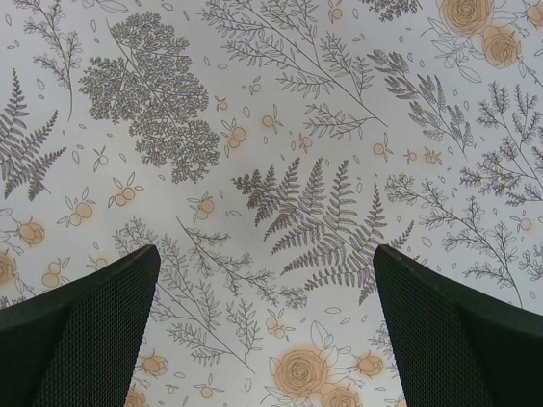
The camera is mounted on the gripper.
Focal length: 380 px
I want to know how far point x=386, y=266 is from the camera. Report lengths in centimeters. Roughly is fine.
14
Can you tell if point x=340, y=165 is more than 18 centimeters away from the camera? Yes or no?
yes
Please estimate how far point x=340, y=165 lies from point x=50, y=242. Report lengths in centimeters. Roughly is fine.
23
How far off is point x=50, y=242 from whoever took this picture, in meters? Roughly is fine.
0.29
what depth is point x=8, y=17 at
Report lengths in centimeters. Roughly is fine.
28
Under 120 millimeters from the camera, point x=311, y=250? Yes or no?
no
